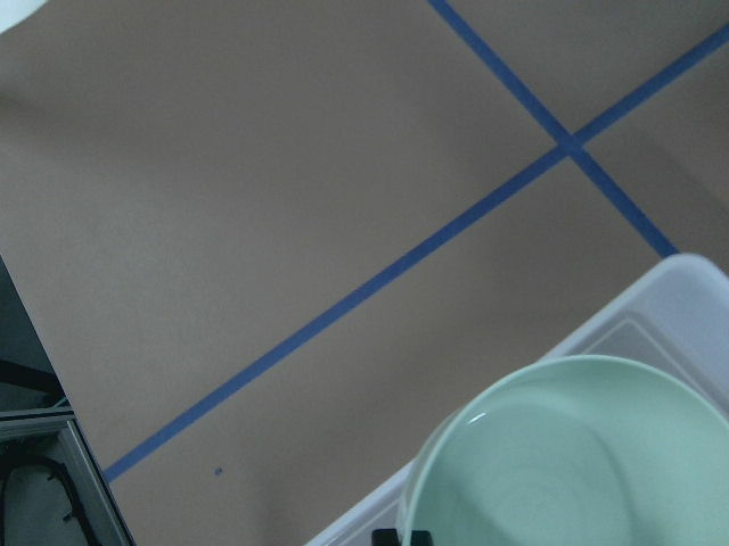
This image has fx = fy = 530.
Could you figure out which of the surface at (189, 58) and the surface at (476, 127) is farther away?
The surface at (189, 58).

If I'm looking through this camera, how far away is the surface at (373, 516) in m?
0.329 m.

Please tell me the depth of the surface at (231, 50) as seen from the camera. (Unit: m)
0.420 m.

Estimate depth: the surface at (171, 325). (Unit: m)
0.389 m.

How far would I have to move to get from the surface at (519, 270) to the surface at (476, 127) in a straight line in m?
0.103 m.

